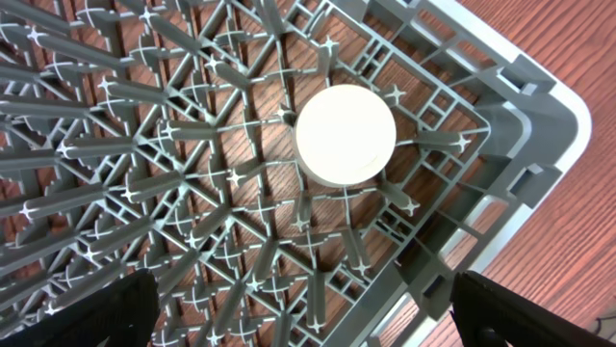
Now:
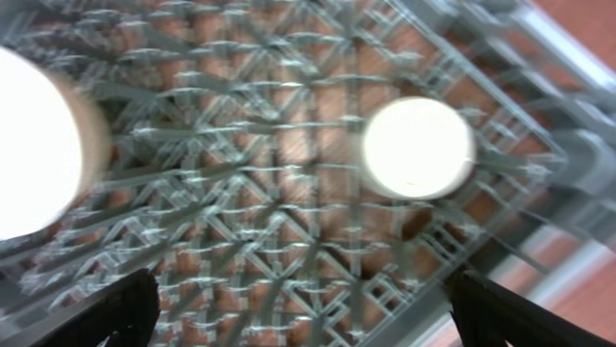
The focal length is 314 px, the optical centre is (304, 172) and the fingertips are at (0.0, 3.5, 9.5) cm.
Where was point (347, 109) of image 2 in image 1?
[283, 104]
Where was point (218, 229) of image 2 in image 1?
[174, 241]
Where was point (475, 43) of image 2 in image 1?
[401, 29]
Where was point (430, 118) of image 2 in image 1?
[353, 103]
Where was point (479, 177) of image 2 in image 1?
[422, 158]
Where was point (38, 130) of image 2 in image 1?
out of view
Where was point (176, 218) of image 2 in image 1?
[115, 238]
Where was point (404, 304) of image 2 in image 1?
[366, 290]
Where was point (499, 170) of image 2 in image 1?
[436, 148]
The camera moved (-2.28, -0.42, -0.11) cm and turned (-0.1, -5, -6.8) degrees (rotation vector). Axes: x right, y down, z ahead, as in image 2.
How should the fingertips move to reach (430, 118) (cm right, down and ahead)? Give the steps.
Same point in image 1: (353, 103)
Lens distortion: small
Without the rotation = (353, 103) rotated by (0.1, 5, 6.8) degrees = (390, 109)
Parallax in x = 390 − 430 = -40 px
Pixels from centre = 390 − 304 = 86 px
Depth = (focal length × move right − pixels from centre × move ahead) ÷ parallax = (314 × (-2.28) − 86 × (-0.11)) ÷ (-40) = (-715.92 − (-9.46)) ÷ (-40) = -706.46 ÷ (-40) = 17.7 cm
Right of the camera = (x − centre x) × depth ÷ focal length = (430 − 304) × 17.7 ÷ 314 = 7.1 cm
Down from the camera = (y − centre y) × depth ÷ focal length = (118 − 172) × 17.7 ÷ 314 = -3.0 cm
Offset = (right, down, depth) − fingertips = (7.1, -3.0, 17.7) − (0.0, 3.5, 9.5) = (7.1, -6.5, 8.2) cm
Would closing now pinch that exact spot? no
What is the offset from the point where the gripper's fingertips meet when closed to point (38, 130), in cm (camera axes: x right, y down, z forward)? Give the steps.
Same point in image 1: out of view, so can't triangulate
Estimated depth ≈ 20.1 cm
Right of the camera ≈ -17.3 cm
Down from the camera ≈ -2.7 cm
Offset = (right, down, depth) − fingertips = (-17.3, -2.7, 20.1) − (0.0, 3.5, 9.5) = (-17.3, -6.2, 10.6) cm
Would closing now pinch that exact spot? no
